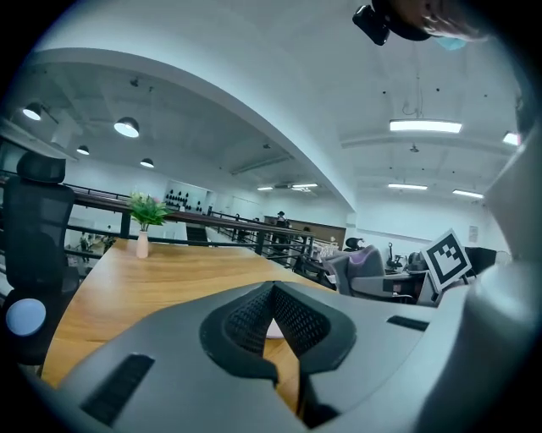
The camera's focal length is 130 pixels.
**Question:** ok so the point at (213,135) and the point at (340,227), which one is further away from the camera in this shot
**Answer:** the point at (340,227)

**Question:** I need to know which of the point at (356,217) and the point at (247,212) is farther from the camera.
**Answer:** the point at (247,212)

**Question:** Depth of the point at (319,152) from the viewer, in feet? A rough figure will do.
**Answer:** 7 feet

**Question:** Please report the distance between the lens and the point at (362,233). Answer in feet. A rough figure will do.
**Answer:** 14 feet

**Question:** Tell me the distance from the viewpoint to the point at (182,134). Answer in feet. A rough figure will do.
**Answer:** 10 feet

**Question:** Could you work out the distance between the point at (247,212) and the point at (182,134), in feet? A rough figure will do.
**Answer:** 13 feet

